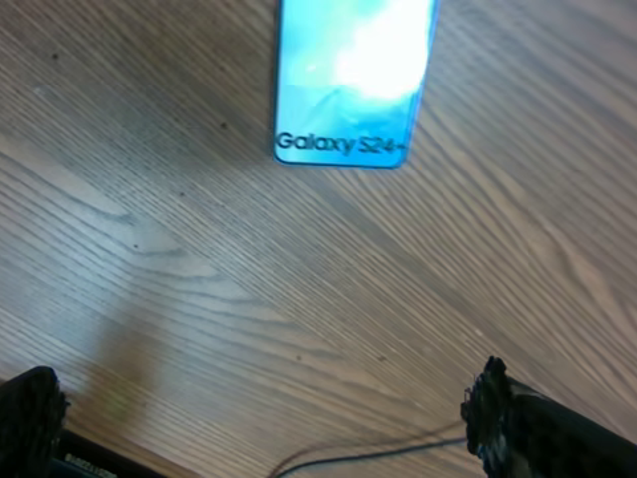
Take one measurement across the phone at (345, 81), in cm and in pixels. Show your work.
Physical size ≈ 7.4 cm
Endpoints: (278, 78), (421, 85)
Apparent size = √((421 − 278)² + (85 − 78)²) = 143 px
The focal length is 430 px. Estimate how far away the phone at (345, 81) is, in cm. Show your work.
Distance from the camera = focal length × physical size / apparent size = 430 × 7.4 / 143 = 22.3 cm
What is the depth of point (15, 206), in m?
0.262
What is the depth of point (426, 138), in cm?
24.4
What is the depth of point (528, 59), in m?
0.224
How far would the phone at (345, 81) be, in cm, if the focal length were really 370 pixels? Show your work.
Distance from the camera = focal length × physical size / apparent size = 370 × 7.4 / 143 = 19.1 cm
